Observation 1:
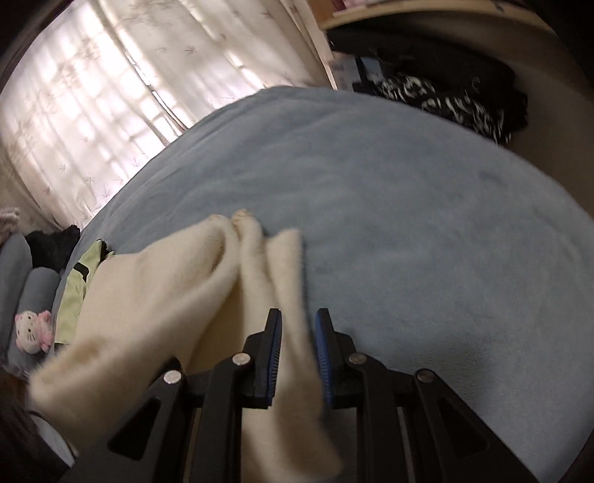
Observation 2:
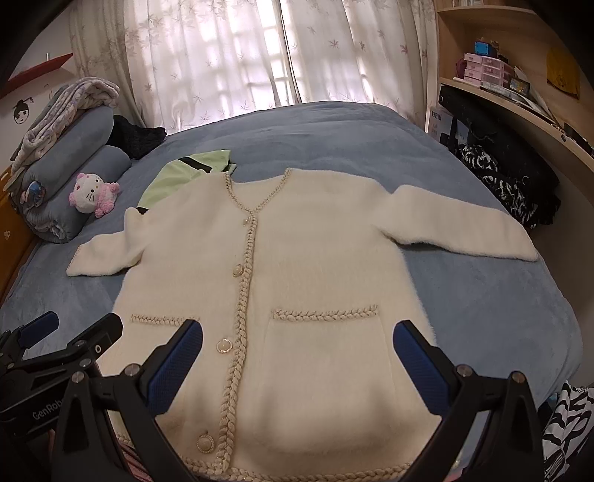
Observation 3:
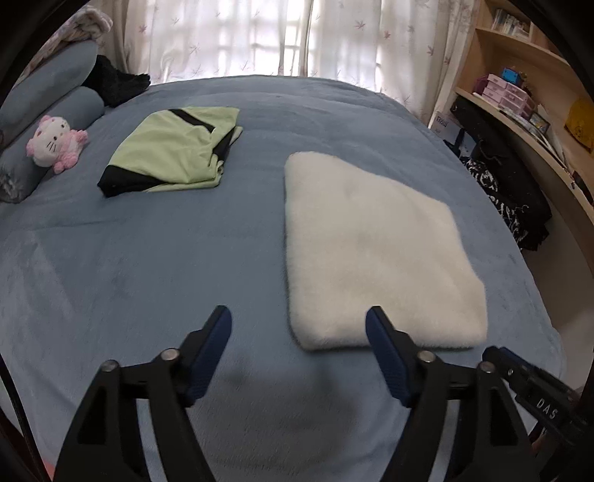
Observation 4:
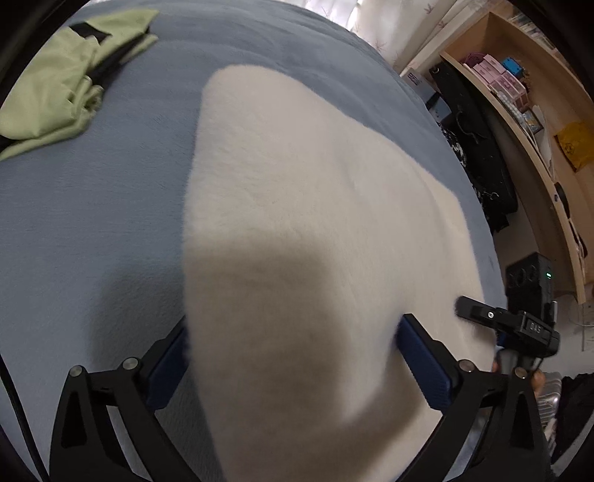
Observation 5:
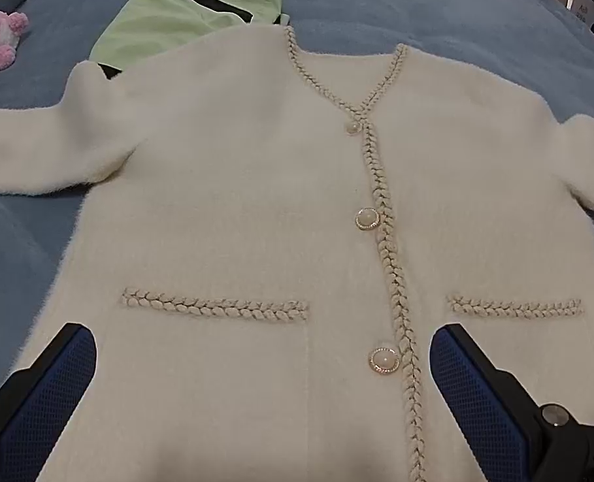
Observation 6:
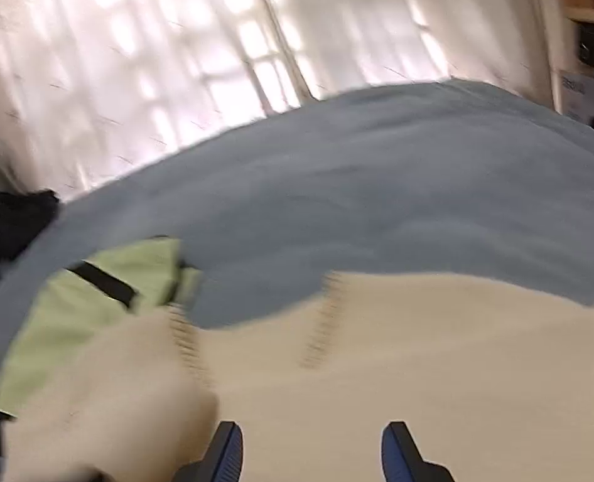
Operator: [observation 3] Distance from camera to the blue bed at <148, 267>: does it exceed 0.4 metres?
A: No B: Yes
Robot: A
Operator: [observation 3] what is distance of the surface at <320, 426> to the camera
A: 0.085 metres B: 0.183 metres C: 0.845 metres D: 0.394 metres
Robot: B
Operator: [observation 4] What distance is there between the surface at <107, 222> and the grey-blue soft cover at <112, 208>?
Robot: 0.011 metres
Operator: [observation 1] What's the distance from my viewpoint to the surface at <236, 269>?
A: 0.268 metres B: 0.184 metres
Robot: B
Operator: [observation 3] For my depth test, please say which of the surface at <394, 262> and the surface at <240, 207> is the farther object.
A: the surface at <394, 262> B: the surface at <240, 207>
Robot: B
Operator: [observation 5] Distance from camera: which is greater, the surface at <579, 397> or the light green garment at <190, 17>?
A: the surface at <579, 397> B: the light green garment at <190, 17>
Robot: B
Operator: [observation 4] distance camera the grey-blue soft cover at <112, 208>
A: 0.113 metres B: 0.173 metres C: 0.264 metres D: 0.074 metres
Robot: A
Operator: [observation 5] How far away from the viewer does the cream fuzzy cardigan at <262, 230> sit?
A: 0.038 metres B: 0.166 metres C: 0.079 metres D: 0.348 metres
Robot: D
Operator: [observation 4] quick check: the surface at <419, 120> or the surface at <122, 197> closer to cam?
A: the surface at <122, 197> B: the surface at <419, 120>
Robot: A
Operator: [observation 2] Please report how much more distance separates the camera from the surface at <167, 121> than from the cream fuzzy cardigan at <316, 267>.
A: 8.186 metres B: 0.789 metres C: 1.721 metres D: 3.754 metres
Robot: B
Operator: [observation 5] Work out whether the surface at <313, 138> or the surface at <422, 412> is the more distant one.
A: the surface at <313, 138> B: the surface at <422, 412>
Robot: A
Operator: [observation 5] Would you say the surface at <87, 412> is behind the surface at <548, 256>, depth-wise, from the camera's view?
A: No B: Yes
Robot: A
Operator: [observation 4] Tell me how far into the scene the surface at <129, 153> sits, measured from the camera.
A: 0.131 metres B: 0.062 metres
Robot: A
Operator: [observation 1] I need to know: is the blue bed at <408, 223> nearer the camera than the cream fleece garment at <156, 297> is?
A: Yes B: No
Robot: B
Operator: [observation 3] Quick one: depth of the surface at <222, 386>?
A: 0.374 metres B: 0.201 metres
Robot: B
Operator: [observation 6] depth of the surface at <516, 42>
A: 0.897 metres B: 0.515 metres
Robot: A
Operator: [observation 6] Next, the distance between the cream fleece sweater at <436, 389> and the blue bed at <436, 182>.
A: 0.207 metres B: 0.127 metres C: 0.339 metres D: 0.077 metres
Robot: C
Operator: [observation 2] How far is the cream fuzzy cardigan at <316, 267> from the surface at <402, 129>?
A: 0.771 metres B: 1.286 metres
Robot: A
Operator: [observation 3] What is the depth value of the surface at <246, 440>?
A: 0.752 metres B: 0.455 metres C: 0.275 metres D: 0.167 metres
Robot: D
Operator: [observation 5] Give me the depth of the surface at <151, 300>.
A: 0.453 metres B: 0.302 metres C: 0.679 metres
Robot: B
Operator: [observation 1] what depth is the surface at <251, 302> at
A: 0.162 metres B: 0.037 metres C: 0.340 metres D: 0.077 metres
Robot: A
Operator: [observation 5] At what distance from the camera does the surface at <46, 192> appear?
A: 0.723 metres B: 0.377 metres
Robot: B
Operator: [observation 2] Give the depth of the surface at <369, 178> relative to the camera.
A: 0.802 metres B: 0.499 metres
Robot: B
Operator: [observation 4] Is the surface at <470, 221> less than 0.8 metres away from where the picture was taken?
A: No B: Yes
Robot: B
